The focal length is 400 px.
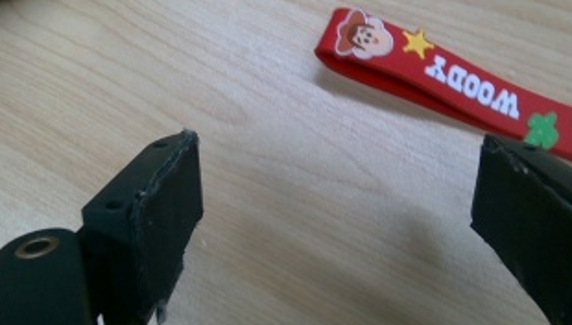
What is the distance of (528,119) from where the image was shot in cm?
12.0

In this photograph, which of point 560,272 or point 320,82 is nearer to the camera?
point 560,272

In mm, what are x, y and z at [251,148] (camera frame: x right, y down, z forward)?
(-11, -5, 128)

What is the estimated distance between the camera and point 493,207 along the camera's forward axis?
0.088m

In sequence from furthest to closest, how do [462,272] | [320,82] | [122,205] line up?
[320,82]
[462,272]
[122,205]

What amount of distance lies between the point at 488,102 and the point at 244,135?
0.077 metres

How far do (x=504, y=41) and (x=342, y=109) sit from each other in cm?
6.4

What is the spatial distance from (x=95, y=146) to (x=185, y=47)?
4.5 cm

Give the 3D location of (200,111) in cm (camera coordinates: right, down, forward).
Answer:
(-2.8, -1.7, 13.3)

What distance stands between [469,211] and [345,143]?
0.139 ft

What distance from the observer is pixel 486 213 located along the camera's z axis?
0.092 metres

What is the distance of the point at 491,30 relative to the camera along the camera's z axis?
0.137 m

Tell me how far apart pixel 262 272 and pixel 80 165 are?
0.221 ft

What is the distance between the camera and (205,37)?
14.2 cm

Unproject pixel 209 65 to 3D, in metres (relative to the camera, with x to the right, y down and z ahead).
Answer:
(-0.026, -0.034, 0.138)

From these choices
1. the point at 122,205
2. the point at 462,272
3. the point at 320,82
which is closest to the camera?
the point at 122,205

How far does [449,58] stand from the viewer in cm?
12.2

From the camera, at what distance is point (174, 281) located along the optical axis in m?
0.083

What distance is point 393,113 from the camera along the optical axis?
0.129 meters

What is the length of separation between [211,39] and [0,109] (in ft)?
0.243

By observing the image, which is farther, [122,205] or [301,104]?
[301,104]

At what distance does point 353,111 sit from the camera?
0.130 metres
